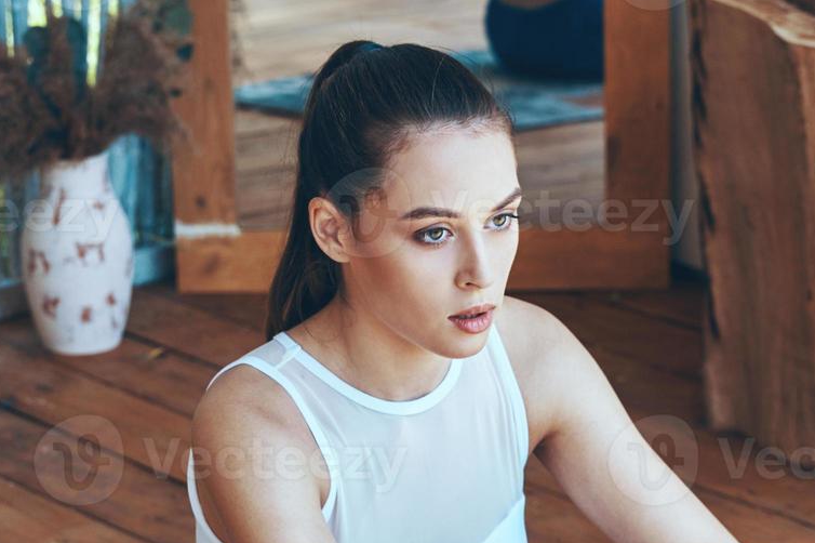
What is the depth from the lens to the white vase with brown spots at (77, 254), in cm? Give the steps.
Opposite edges: (80, 160), (79, 357)
True size parallel to the image plane ≈ 36.5 cm
Size in the image = √((80 − 79)² + (357 − 160)²) = 197 px
Focal length ≈ 1910 px
Distance = focal length × true size ÷ size in the image = 1910 × 36.5 ÷ 197 = 353.9 cm
